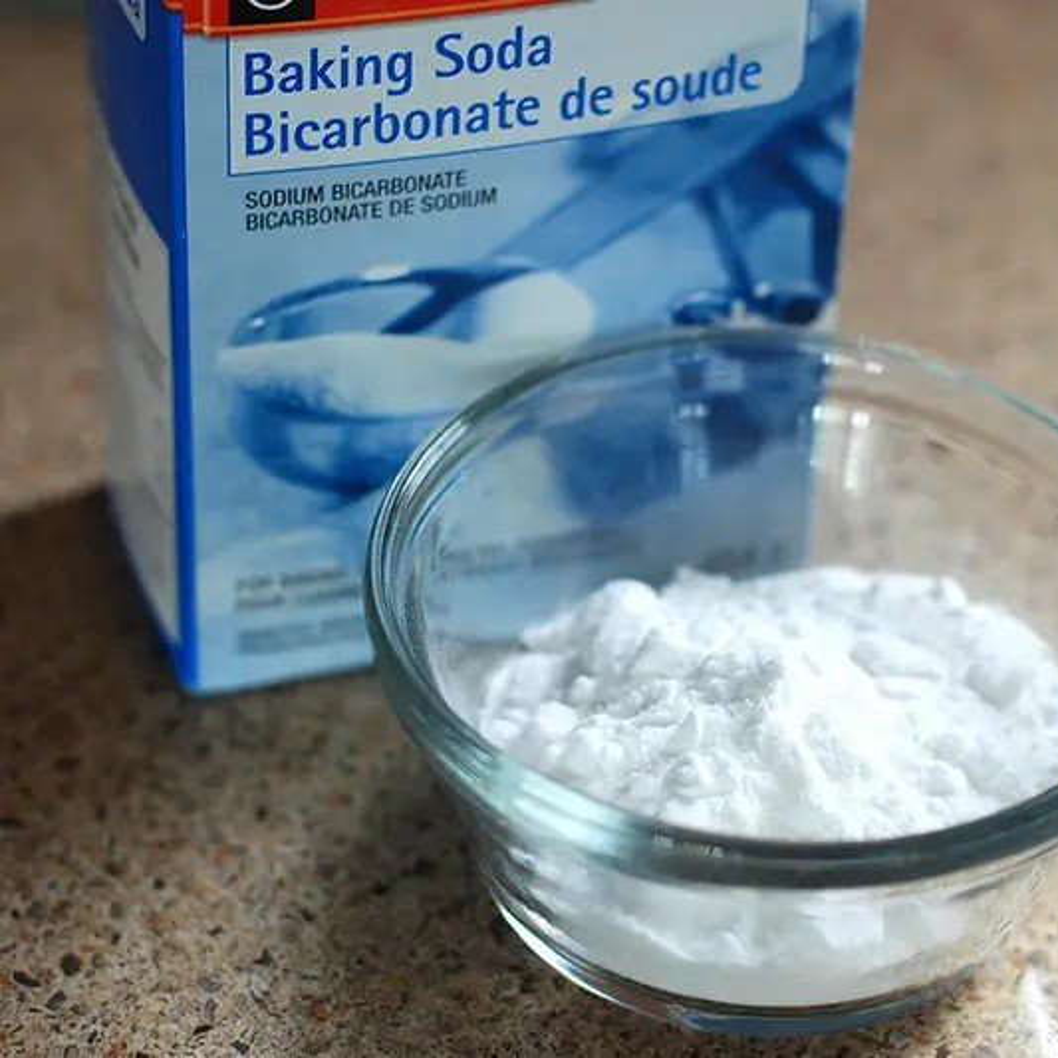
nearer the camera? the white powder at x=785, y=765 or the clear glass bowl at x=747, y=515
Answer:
white powder
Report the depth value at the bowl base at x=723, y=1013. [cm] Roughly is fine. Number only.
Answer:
34
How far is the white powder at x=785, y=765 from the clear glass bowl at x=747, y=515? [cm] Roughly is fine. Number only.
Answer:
7
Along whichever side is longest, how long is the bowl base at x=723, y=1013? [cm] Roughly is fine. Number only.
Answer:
5
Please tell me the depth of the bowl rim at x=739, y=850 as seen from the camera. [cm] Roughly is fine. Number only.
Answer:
32
